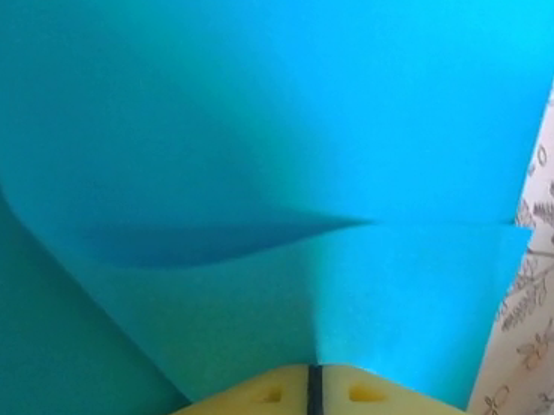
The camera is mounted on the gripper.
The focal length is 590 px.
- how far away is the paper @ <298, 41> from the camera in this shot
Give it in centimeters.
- 7.5 cm
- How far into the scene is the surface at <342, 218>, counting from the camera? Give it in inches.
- 3.5 in
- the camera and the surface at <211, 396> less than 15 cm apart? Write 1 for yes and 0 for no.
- 1
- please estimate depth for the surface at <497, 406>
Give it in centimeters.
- 13.9 cm
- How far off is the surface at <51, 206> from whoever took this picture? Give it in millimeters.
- 64 mm
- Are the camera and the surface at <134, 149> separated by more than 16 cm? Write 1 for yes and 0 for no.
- 0
